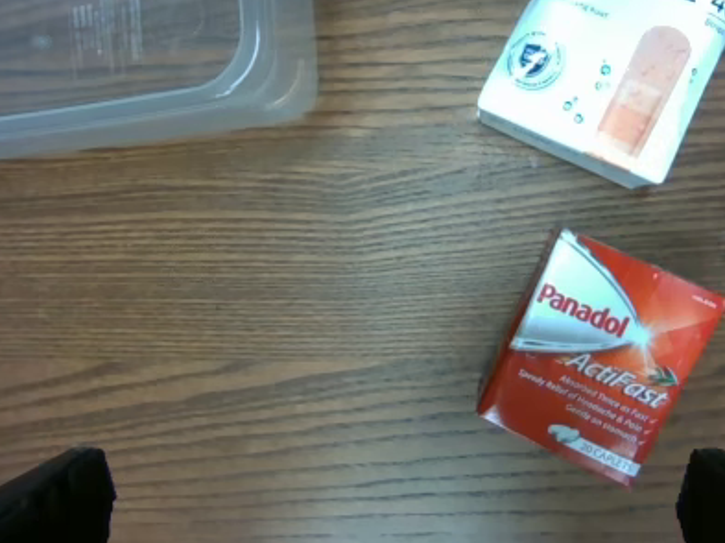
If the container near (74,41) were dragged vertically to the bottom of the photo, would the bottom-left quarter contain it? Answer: Yes
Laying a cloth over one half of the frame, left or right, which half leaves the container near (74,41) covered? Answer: Left
